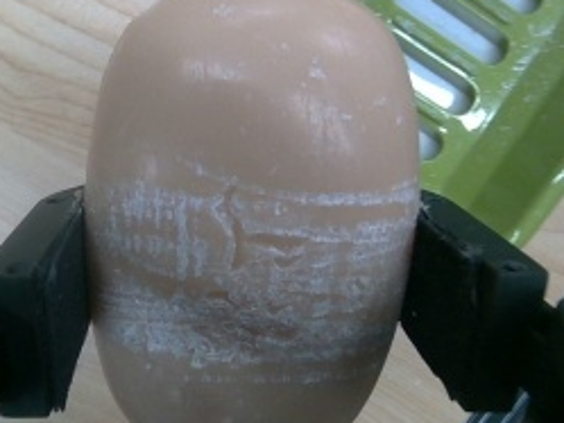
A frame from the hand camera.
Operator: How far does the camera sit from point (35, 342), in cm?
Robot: roughly 6.1 centimetres
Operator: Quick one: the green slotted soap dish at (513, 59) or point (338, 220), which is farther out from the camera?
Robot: the green slotted soap dish at (513, 59)
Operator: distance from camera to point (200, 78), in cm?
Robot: roughly 6.3 centimetres
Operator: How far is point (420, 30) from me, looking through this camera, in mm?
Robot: roughly 159 millimetres
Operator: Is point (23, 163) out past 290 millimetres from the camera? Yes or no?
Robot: no
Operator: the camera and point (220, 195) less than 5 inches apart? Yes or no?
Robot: yes
